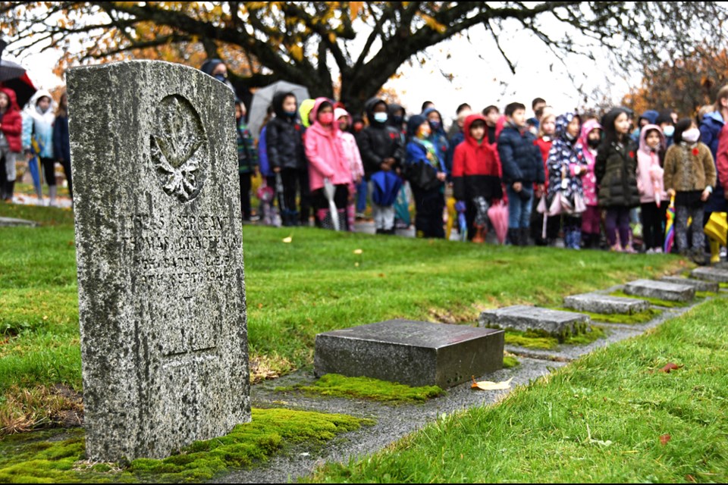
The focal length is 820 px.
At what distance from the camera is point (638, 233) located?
60.8 feet

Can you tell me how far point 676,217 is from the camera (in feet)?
43.6

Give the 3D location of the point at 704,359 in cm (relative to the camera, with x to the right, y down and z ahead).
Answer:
(199, 68, 478)

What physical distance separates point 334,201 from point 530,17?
20.9 feet

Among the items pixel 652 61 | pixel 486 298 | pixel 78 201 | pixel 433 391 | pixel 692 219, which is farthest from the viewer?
pixel 652 61

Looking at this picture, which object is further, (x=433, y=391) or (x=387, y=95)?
(x=387, y=95)

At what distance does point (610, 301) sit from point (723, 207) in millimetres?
6746

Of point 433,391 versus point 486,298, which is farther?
point 486,298

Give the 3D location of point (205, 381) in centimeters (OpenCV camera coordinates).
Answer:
(-64, 56, 332)

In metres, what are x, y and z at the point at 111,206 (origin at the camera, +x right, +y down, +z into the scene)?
(-0.92, -0.13, 2.98)

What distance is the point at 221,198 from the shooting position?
3.46 m

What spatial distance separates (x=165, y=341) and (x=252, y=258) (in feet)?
20.8

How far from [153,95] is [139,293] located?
2.47ft

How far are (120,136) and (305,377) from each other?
226cm

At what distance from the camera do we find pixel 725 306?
7.14m

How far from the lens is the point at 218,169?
3453 millimetres

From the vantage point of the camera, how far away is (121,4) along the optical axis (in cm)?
1658

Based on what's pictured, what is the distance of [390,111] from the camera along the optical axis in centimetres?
1619

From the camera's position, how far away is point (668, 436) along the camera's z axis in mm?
3238

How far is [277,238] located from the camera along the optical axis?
11.8m

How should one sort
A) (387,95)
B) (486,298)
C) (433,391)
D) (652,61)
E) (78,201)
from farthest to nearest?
(387,95), (652,61), (486,298), (433,391), (78,201)

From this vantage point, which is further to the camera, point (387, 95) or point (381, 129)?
point (387, 95)

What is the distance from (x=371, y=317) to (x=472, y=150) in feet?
27.3
